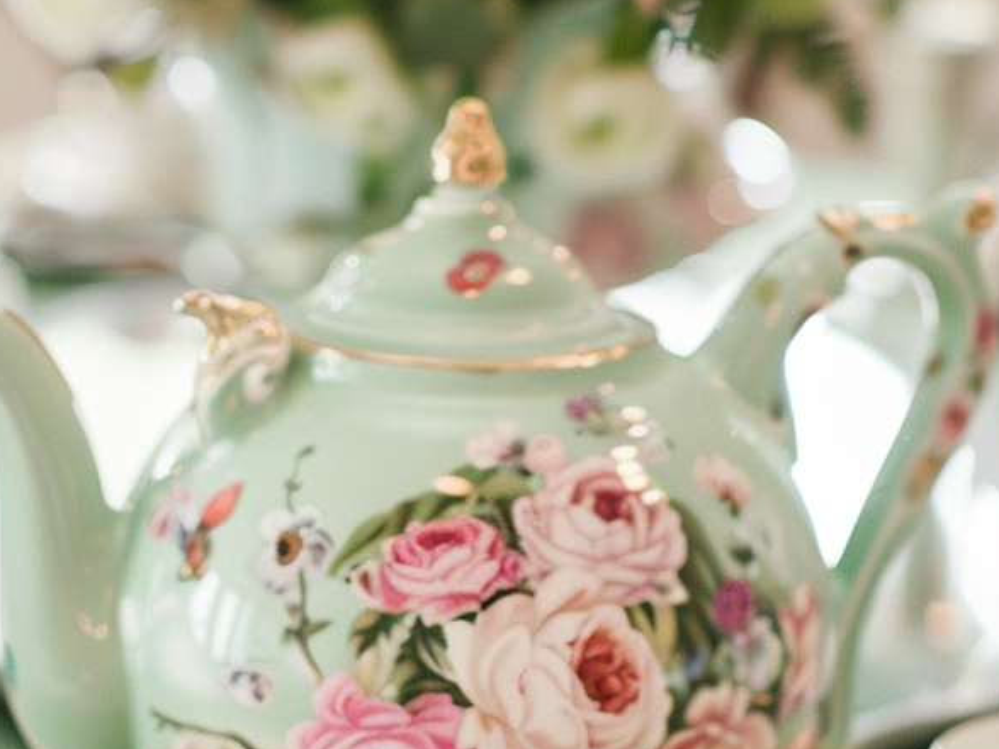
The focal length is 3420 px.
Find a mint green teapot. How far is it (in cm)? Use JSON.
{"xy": [462, 574], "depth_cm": 92.3}
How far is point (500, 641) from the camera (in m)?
0.92
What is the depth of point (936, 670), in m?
1.23
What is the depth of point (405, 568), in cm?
92.6
